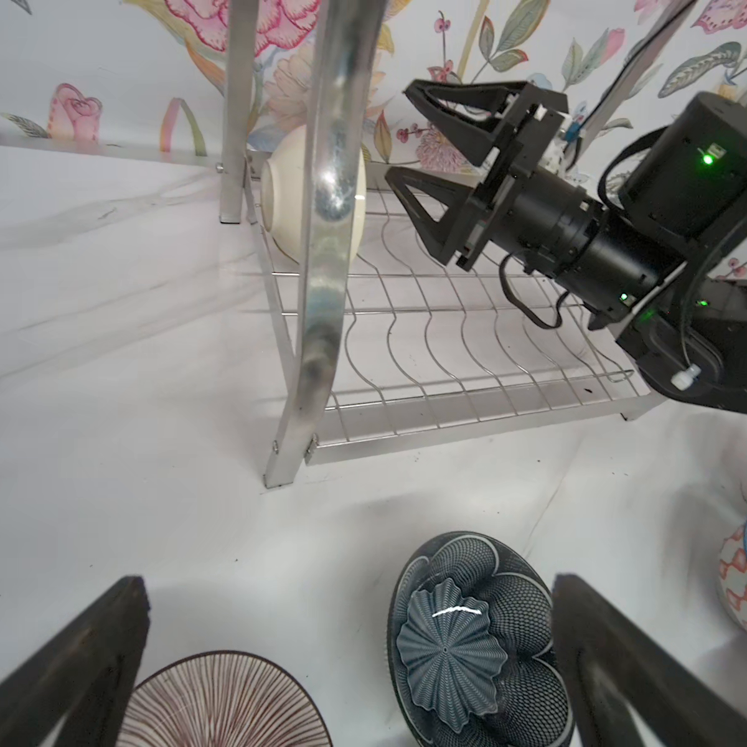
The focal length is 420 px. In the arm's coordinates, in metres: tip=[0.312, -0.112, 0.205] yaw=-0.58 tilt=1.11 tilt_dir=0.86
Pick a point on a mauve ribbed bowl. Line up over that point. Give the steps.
Mauve ribbed bowl: pixel (225, 699)
Where the gripper would land: (259, 659)
Gap right in the picture ≈ -0.019 m
Gap up in the picture ≈ -0.017 m
Picture right, in the arm's axes = (cos(yaw), sin(yaw)) = (cos(-0.58), sin(-0.58)) = (0.836, -0.548)
Picture up, in the arm's axes = (-sin(yaw), cos(yaw)) = (0.548, 0.836)
Move = gap right * picture right + gap up * picture up = -0.019 * (0.836, -0.548) + (-0.017) * (0.548, 0.836) = (-0.025, -0.004) m
New position = tip + move = (0.312, -0.112) + (-0.025, -0.004) = (0.287, -0.116) m
Length of the move = sqrt((-0.025)^2 + (-0.004)^2) = 0.025 m
Already lined up (within 0.02 m)? 0.025 >= 0.02, so no
